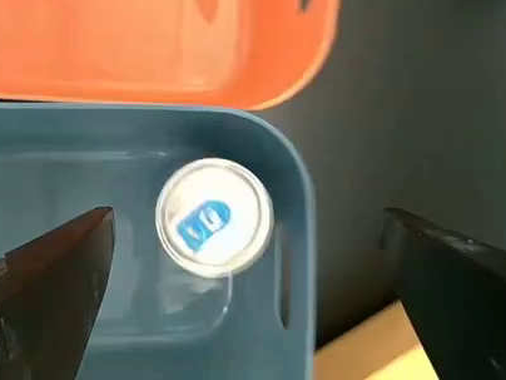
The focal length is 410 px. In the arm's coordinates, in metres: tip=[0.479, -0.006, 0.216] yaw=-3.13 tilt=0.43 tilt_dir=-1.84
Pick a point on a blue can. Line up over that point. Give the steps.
Blue can: pixel (213, 217)
Going straight down, the gripper lands at: (210, 204)
Offset right in the picture ~ 0.001 m
Offset up in the picture ~ -0.006 m
Picture right, in the arm's axes = (cos(yaw), sin(yaw)) = (cos(-3.13), sin(-3.13)) = (-1.000, -0.012)
Picture up, in the arm's axes = (-sin(yaw), cos(yaw)) = (0.012, -1.000)
Move = offset right * picture right + offset up * picture up = 0.001 * (-1.000, -0.012) + (-0.006) * (0.012, -1.000) = (-0.001, 0.006) m
New position = tip + move = (0.479, -0.006) + (-0.001, 0.006) = (0.478, 0.000) m
Length of the move = sqrt((-0.001)**2 + 0.006**2) = 0.006 m
Lined up to begin with (within 0.02 m)? 0.006 < 0.02, so yes
